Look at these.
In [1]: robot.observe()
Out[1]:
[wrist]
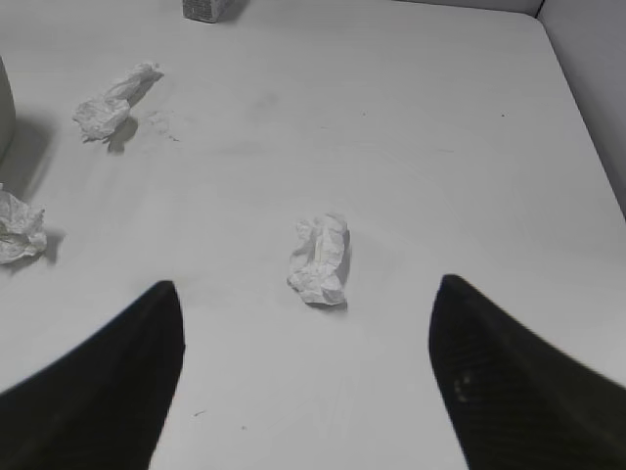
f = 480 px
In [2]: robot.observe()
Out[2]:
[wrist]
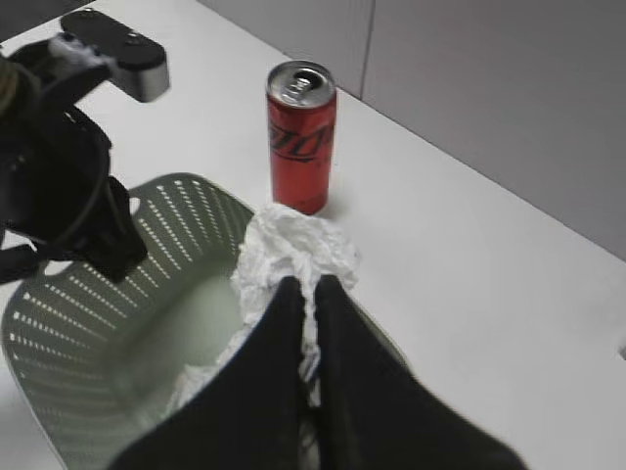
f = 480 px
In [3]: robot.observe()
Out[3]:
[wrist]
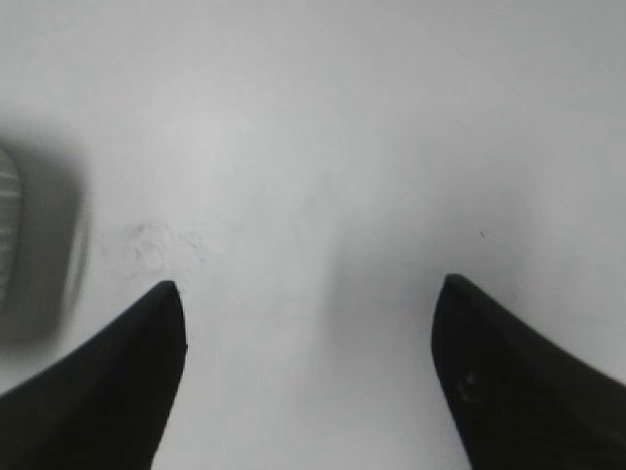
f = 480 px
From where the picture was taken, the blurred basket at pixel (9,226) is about 28.4 centimeters away.
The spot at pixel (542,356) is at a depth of 8.3 centimeters.
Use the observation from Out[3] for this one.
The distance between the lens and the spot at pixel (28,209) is 29.3 centimeters.
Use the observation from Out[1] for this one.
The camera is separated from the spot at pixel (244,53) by 54.1 centimeters.
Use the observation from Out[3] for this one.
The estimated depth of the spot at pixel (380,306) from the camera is 28.6 centimeters.
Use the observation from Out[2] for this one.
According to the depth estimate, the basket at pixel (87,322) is 36.6 centimeters from the camera.
